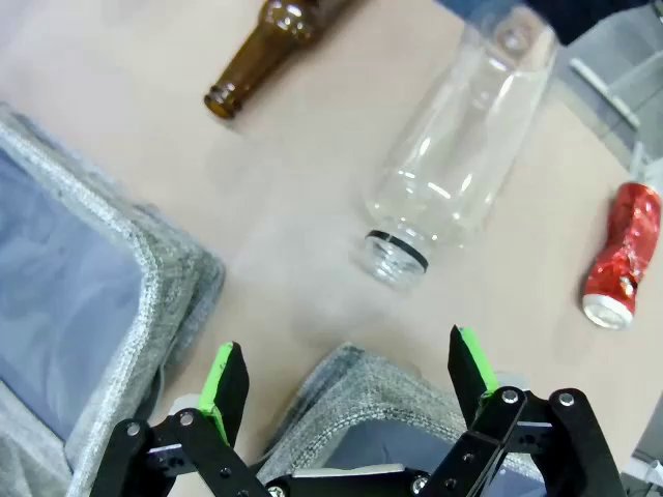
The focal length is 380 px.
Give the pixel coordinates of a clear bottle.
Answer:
[466,155]

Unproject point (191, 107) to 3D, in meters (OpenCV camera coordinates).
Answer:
(-0.105, -0.111, 0.253)

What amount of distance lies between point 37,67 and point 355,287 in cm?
34.7

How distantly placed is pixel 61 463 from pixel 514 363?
36.0 centimetres

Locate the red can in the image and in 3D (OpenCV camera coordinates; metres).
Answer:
[620, 257], at (0.237, 0.000, 0.248)

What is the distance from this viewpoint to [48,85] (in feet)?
0.788

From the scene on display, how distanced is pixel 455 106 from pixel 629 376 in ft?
1.007

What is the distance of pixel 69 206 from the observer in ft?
0.729

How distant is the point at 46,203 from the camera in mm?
229

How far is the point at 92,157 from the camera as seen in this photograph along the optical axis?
0.241m

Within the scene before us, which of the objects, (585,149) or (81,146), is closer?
(81,146)

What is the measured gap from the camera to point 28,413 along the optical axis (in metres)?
0.209

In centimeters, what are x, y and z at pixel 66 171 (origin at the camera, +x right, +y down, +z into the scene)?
(-11.5, -3.7, 13.3)

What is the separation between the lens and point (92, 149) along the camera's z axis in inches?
9.50

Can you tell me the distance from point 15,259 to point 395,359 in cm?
30.1

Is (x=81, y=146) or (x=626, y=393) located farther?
(x=626, y=393)

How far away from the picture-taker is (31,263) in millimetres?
224

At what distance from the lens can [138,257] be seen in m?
0.136

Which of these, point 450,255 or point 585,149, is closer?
point 450,255
